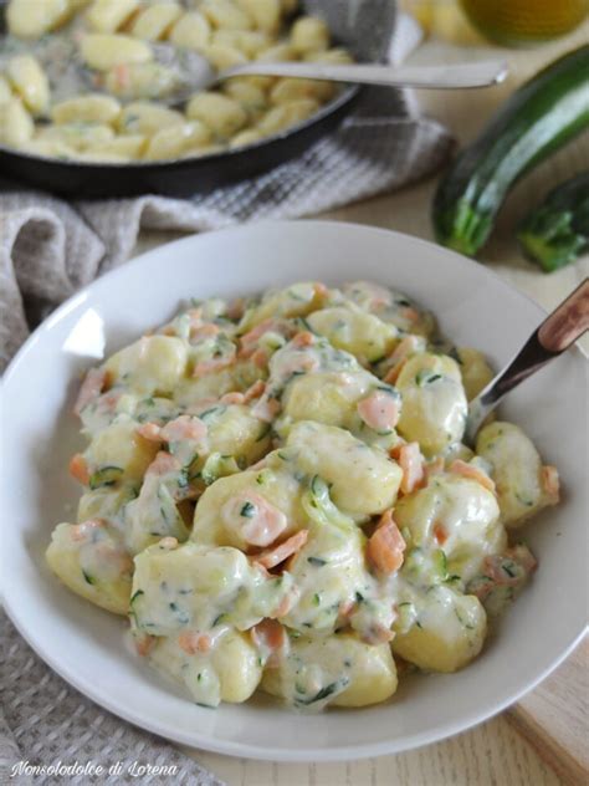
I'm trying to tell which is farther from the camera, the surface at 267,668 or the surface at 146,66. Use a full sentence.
Of the surface at 267,668 and the surface at 146,66, the one sitting further away is the surface at 146,66.
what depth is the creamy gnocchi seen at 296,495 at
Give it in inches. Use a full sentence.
From where the picture was taken, the creamy gnocchi seen at 296,495 is about 16.8 inches away.
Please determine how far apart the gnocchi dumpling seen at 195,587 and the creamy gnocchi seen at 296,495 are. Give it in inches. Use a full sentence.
Measured point to point, the gnocchi dumpling seen at 195,587 and the creamy gnocchi seen at 296,495 are 1.5 inches apart.
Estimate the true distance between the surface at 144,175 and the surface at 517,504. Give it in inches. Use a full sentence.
The surface at 517,504 lies at a distance from the surface at 144,175 of about 7.6 inches.
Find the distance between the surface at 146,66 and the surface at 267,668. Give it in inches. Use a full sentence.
The estimated distance from the surface at 267,668 to the surface at 146,66 is 11.1 inches.
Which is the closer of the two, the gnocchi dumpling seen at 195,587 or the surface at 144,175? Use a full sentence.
Looking at the gnocchi dumpling seen at 195,587 and the surface at 144,175, the camera sits closer to the gnocchi dumpling seen at 195,587.
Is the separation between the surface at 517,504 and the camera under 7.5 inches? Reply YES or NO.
NO
